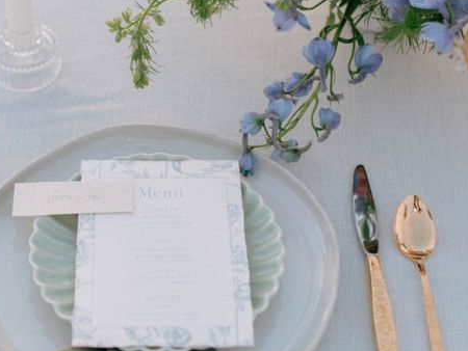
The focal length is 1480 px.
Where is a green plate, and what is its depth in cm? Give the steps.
Location: (63, 249)
Edge pixels: (29, 259), (282, 243)
Span in pixels = √((282 - 29)² + (259 - 243)²) = 254 px
Physical span ≈ 21.1 cm
Depth = focal length × physical span / span in pixels = 1480 × 21.1 / 254 = 122.9 cm
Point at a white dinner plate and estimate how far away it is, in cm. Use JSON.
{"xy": [48, 332], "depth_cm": 119.3}
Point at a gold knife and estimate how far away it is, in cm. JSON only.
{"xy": [374, 281], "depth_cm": 124.1}
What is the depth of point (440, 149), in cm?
136.3
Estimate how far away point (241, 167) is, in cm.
130.4
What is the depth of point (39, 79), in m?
1.410
